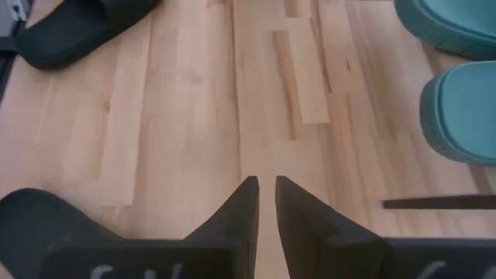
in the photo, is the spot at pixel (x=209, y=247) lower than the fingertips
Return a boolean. True.
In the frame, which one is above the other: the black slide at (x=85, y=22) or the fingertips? The black slide at (x=85, y=22).
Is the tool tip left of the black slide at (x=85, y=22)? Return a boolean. false
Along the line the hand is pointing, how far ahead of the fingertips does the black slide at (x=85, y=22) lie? 326 mm.
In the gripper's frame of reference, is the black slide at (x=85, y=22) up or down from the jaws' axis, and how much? 91 mm up.
